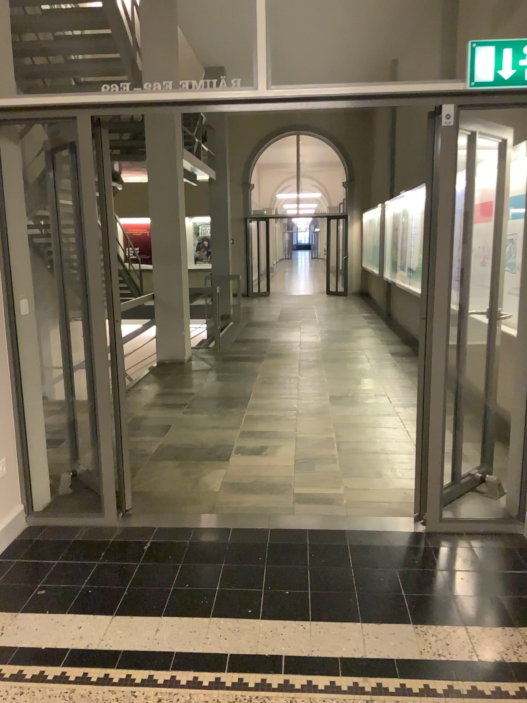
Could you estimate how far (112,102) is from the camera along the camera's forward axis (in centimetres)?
277

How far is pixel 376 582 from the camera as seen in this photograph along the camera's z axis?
259cm

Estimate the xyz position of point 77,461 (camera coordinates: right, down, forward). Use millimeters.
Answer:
(-1216, 719, 3822)

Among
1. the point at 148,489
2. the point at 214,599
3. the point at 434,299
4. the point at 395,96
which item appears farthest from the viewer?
the point at 148,489

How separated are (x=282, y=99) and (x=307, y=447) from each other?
2472 mm

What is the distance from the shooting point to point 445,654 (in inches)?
84.8

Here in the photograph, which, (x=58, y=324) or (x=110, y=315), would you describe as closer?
(x=110, y=315)

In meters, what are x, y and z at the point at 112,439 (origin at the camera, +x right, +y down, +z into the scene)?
(-0.80, 0.47, 3.12)

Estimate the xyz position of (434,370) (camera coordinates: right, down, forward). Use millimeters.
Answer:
(853, 98, 2923)

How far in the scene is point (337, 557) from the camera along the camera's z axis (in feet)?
9.20

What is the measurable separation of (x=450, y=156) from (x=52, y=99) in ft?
6.27

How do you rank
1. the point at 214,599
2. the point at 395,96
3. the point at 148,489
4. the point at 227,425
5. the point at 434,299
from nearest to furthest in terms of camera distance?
the point at 214,599, the point at 395,96, the point at 434,299, the point at 148,489, the point at 227,425

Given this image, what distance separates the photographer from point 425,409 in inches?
117

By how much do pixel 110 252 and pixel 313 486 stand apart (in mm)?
1845

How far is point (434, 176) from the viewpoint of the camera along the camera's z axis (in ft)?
9.04

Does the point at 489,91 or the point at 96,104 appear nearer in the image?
the point at 489,91

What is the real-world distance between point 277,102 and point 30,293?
1.67 metres

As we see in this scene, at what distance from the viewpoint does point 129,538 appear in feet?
9.93

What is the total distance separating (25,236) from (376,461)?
2.62 metres

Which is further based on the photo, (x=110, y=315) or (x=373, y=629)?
(x=110, y=315)

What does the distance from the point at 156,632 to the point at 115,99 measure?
235 cm

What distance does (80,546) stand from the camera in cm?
295

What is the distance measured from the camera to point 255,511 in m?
3.32
